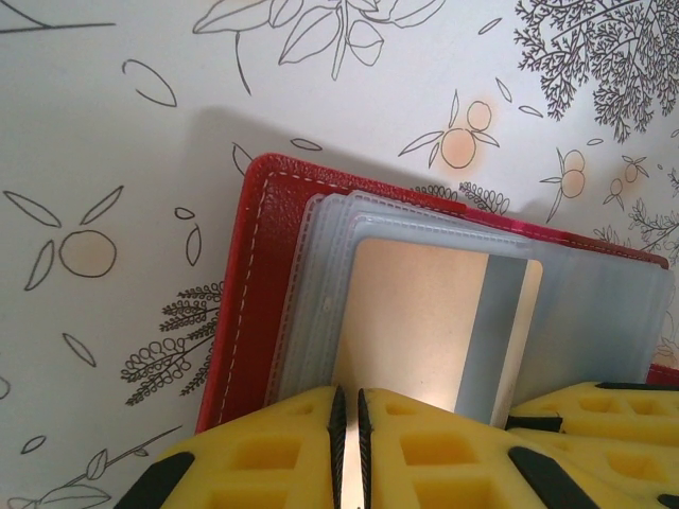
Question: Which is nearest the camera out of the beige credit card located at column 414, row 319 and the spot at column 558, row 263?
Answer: beige credit card located at column 414, row 319

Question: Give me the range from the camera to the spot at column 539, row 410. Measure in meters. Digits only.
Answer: 0.117

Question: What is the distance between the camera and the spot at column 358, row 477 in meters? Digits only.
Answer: 0.100

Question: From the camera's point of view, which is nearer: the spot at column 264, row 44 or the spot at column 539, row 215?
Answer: spot at column 264, row 44

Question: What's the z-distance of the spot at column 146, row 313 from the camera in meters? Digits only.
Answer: 0.083

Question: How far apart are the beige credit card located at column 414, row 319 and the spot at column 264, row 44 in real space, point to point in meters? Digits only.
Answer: 0.069

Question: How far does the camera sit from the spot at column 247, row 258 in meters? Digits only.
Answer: 0.081

